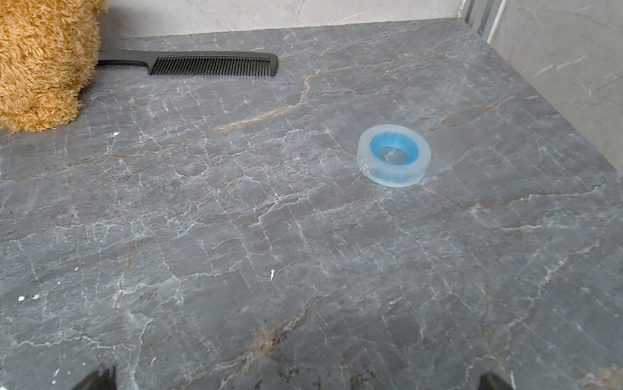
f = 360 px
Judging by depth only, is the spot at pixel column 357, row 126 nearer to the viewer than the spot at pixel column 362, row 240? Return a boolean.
False
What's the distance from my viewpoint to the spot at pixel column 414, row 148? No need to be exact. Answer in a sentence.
Along the camera's viewing axis, the spot at pixel column 414, row 148 is 11 inches out.
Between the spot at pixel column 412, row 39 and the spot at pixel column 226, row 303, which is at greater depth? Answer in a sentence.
Between the spot at pixel column 226, row 303 and the spot at pixel column 412, row 39, the one that lies farther from the camera is the spot at pixel column 412, row 39.
